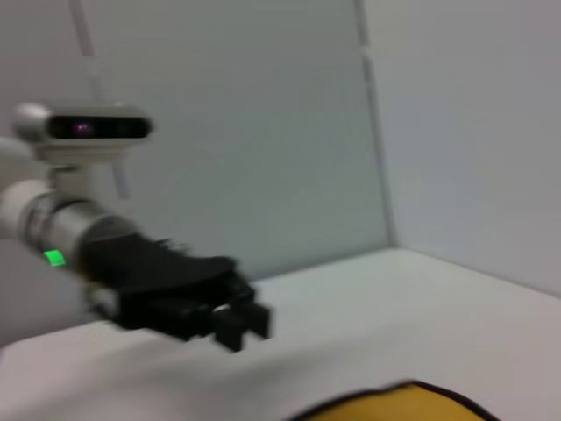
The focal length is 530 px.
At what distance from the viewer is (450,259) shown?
0.787 meters

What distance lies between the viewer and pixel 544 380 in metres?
0.446

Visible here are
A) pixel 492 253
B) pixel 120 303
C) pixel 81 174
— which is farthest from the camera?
pixel 492 253

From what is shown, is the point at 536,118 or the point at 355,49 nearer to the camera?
the point at 536,118

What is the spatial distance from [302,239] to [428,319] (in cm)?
29.2

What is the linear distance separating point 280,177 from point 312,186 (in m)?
0.057

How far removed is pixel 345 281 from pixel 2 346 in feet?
1.527

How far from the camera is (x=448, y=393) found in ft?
1.440

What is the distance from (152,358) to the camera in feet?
1.903

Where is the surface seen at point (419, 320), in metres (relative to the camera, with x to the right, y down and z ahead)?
(0.150, 0.123, 0.602)

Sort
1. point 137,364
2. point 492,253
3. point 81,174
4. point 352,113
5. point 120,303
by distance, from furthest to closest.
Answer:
point 352,113, point 492,253, point 137,364, point 81,174, point 120,303

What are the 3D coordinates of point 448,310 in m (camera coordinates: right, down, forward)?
(0.189, 0.114, 0.622)

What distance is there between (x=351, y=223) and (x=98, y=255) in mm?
539

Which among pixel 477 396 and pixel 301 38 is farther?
pixel 301 38

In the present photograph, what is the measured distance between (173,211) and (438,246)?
39.9 cm

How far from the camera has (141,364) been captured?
0.568 metres

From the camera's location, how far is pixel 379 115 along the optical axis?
85.0cm

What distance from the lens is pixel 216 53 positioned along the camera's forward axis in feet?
2.441

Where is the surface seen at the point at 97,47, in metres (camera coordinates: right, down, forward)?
(-0.241, -0.210, 0.685)

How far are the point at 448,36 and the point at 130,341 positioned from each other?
536 mm

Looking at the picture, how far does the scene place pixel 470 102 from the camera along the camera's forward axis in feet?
2.156

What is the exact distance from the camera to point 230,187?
2.590ft

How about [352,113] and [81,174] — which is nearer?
[81,174]
